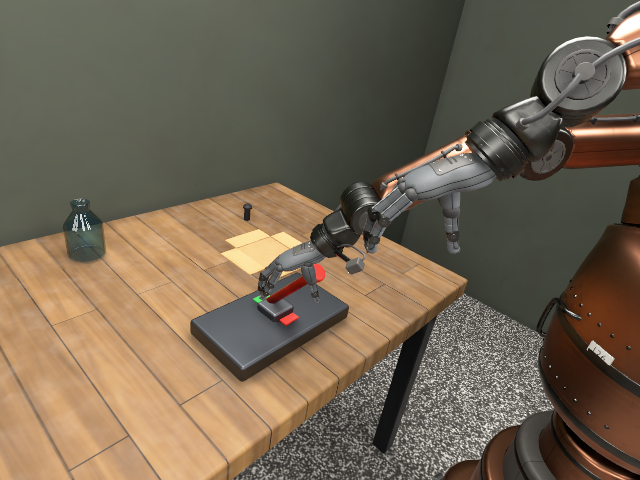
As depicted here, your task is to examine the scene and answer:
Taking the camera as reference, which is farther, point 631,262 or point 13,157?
point 13,157

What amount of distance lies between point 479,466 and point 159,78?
53.42 inches

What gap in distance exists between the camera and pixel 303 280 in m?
0.83

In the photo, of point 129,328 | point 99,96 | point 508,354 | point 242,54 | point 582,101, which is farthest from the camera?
point 508,354

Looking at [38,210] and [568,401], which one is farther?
[38,210]

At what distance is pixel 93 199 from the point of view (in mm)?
1201

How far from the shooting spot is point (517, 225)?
231.0 cm

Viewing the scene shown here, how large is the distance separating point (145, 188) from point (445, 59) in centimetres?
176.3

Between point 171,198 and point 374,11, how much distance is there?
111.4cm

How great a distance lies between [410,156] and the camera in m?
2.46

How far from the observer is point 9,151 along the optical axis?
100.5cm

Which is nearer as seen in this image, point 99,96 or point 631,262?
point 631,262

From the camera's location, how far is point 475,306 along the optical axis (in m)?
2.53

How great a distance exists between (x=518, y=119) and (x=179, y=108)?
1.11 meters

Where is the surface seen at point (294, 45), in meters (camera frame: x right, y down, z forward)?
(-0.090, -0.687, 1.495)

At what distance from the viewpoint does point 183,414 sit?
2.387 ft

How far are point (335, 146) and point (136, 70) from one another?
0.95 metres

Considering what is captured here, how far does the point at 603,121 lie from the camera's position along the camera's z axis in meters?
0.69

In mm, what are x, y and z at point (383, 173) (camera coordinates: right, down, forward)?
(347, -363, 2314)

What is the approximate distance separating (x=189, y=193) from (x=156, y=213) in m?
0.14

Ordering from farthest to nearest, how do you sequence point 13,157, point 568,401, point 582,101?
point 13,157
point 568,401
point 582,101

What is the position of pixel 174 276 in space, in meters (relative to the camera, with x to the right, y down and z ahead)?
(-0.368, 0.092, 1.070)

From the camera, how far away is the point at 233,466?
68.0 centimetres
